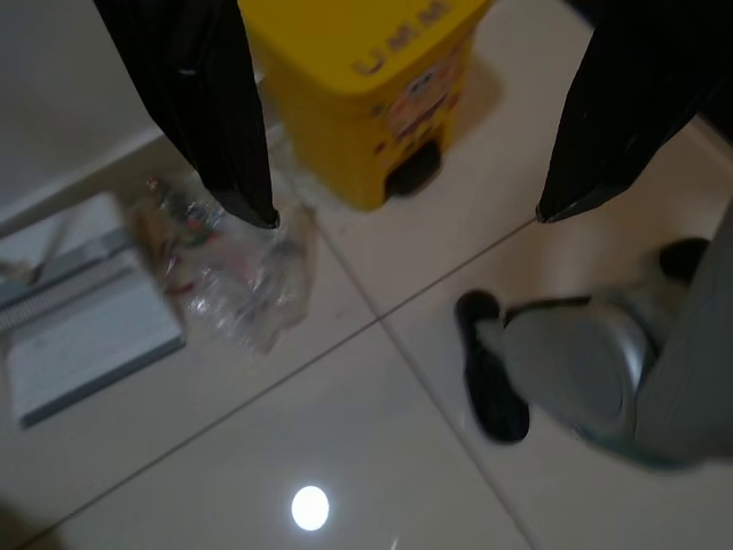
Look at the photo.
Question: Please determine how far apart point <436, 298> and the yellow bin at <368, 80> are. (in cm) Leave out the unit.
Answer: 32.8

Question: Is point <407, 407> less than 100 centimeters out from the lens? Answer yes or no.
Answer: Yes

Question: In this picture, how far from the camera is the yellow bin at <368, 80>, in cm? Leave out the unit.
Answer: 34.7

